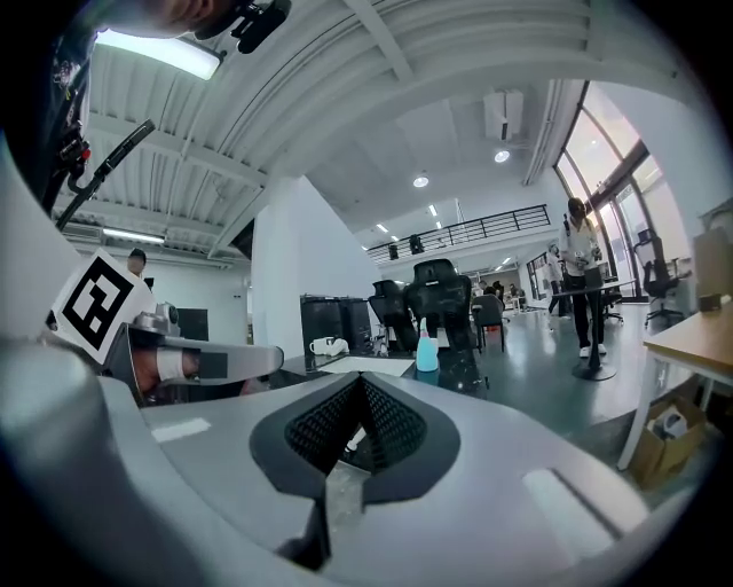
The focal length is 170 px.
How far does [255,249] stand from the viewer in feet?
6.77

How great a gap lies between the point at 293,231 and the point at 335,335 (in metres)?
1.23

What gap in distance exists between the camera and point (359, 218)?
768.4 cm

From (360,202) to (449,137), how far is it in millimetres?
4052

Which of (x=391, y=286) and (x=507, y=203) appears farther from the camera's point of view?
(x=507, y=203)

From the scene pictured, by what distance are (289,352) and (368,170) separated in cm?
594.5

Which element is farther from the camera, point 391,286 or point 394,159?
point 394,159

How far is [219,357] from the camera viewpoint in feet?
0.33

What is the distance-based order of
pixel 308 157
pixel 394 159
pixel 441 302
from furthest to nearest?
pixel 394 159 → pixel 308 157 → pixel 441 302

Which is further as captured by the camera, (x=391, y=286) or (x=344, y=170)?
(x=344, y=170)

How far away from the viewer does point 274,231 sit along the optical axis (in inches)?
57.55

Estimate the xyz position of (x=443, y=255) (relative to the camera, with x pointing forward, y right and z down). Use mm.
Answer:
(5659, 2697, -1196)

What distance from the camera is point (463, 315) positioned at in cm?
118.8

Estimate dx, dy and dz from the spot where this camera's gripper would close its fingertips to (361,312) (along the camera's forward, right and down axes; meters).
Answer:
(2.564, -0.067, 0.303)

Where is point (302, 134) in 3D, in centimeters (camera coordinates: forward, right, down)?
(131.6, -62.3, -152.8)

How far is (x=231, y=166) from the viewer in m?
1.36

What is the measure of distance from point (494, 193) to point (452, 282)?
22.170 ft

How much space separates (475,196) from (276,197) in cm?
702.7

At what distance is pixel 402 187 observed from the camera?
587.6cm

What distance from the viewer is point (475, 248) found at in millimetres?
5138

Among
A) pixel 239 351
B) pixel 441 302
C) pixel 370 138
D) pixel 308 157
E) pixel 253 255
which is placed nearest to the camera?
pixel 239 351

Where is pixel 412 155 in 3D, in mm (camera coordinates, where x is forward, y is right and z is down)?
(4466, 1442, -4136)

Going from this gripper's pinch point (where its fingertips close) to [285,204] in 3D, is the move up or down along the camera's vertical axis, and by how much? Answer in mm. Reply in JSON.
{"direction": "up", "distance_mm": 887}

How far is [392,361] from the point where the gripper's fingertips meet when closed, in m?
0.79

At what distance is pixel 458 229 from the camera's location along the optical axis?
5.82 metres

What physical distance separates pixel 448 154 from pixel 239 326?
787.3 centimetres

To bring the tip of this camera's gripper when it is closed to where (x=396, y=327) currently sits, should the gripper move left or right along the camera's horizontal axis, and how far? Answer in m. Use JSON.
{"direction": "right", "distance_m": 0.336}
